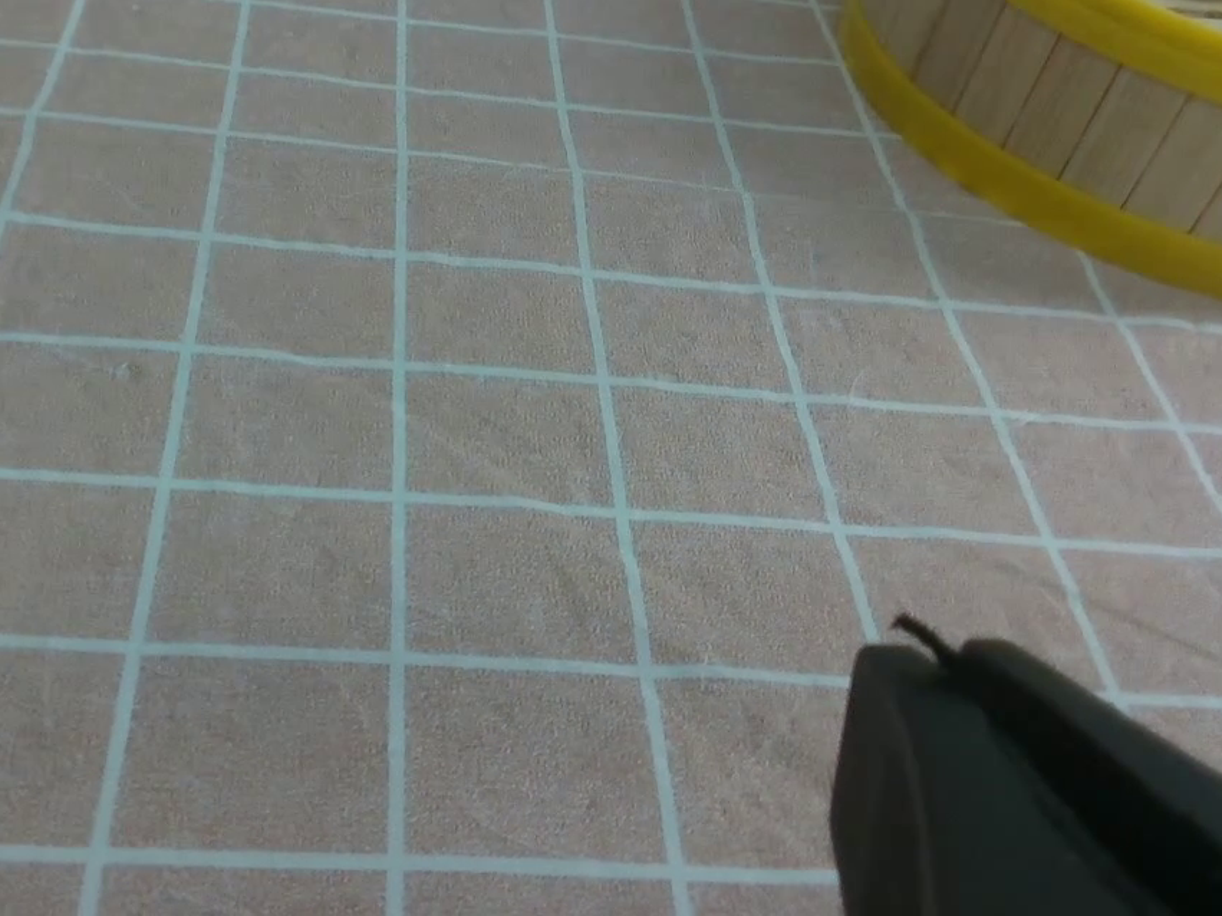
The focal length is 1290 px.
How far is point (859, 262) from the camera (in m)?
0.356
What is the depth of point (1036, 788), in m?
0.093
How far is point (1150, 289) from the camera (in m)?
0.367
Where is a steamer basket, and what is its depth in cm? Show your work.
Location: (1063, 98)
Endpoints: (1054, 235), (1163, 9)
Apparent size = sqrt((1163 - 1054)^2 + (235 - 9)^2) = 251 px
Real size ≈ 6.7 cm
Depth = focal length * real size / apparent size = 1290 * 6.7 / 251 = 34.4 cm
